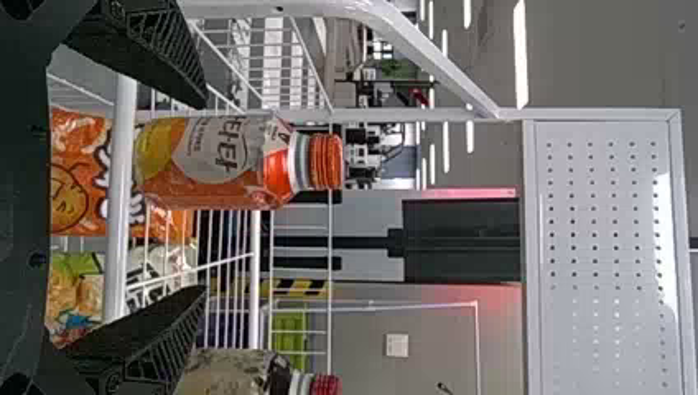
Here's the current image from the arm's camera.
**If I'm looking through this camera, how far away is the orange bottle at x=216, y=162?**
217mm

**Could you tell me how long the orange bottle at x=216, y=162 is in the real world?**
130mm

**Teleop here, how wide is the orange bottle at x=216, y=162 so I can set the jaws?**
58mm

